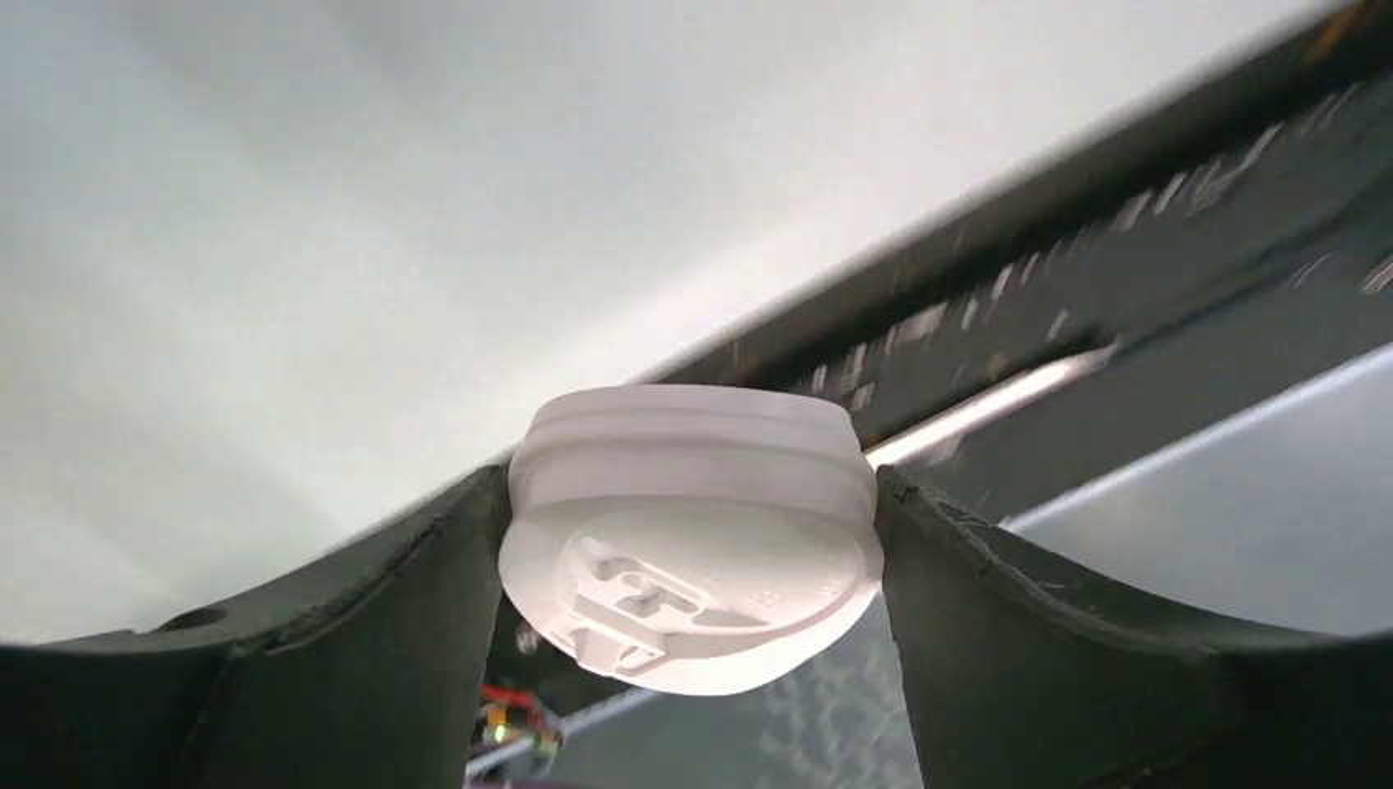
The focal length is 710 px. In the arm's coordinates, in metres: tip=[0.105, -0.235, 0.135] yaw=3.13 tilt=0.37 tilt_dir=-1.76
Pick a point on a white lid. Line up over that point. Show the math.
White lid: at (689, 559)
Spot straight below the gripper: (692, 481)
Gap right in the image ≈ -0.002 m
Gap up in the image ≈ -0.004 m
Image right, in the arm's axes = (cos(yaw), sin(yaw)) = (cos(3.13), sin(3.13)) = (-1.000, 0.012)
Image up, in the arm's axes = (-sin(yaw), cos(yaw)) = (-0.012, -1.000)
Move = gap right × image right + gap up × image up = -0.002 × (-1.000, 0.012) + (-0.004) × (-0.012, -1.000) = (0.002, 0.004) m
New position = tip + move = (0.105, -0.235) + (0.002, 0.004) = (0.107, -0.231) m
Length of the move = √(0.002² + 0.004²) = 0.004 m
Lined up to begin with (within 0.02 m)? 0.004 < 0.02, so yes
